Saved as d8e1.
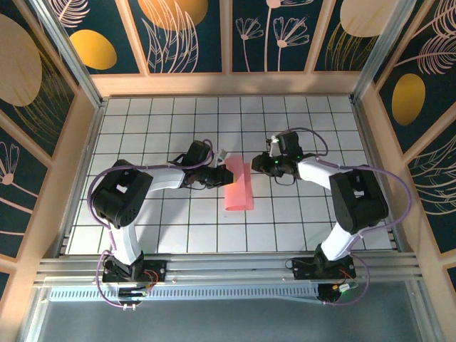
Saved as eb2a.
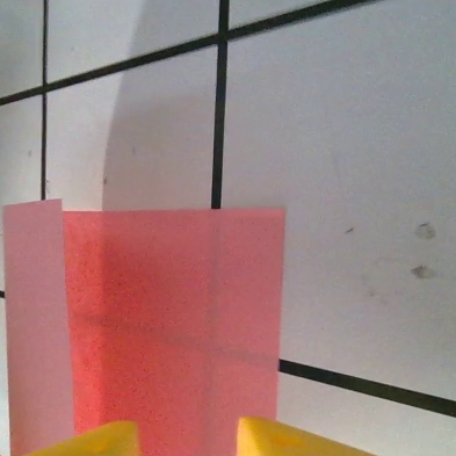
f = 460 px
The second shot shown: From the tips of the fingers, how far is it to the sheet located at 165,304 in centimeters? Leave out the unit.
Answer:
7.7
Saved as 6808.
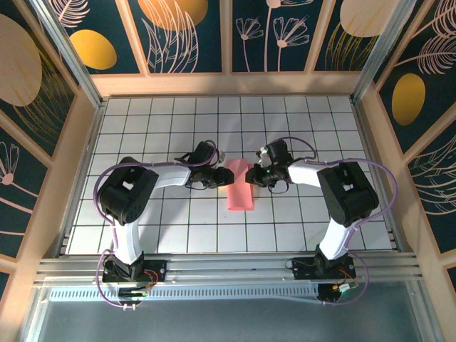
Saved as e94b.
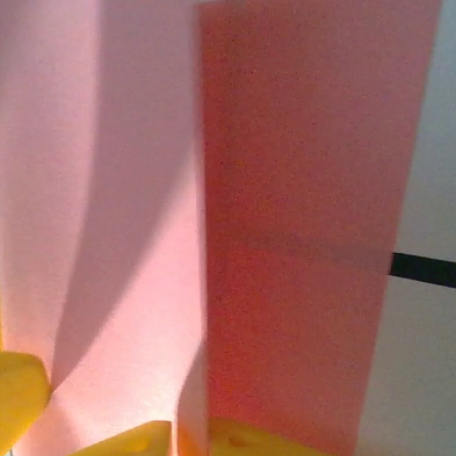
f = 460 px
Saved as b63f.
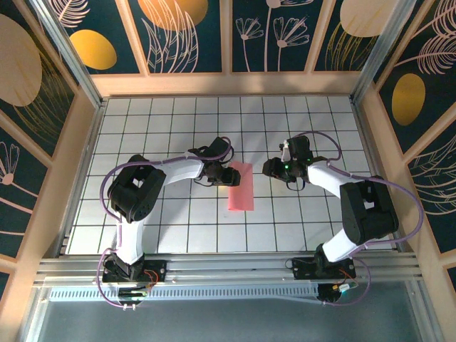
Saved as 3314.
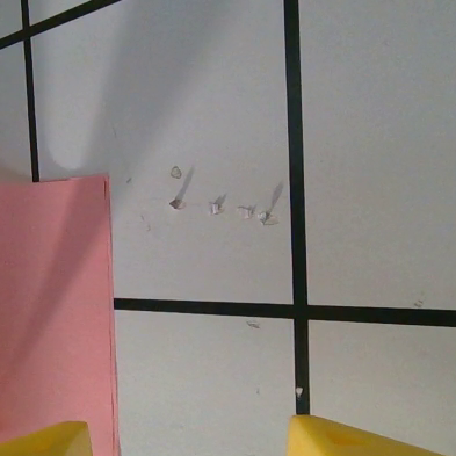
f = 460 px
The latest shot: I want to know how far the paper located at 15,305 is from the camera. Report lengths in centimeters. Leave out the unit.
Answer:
18.4
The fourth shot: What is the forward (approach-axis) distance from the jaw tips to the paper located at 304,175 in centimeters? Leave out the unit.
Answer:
1.5
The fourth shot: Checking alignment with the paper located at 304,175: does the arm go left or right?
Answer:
right
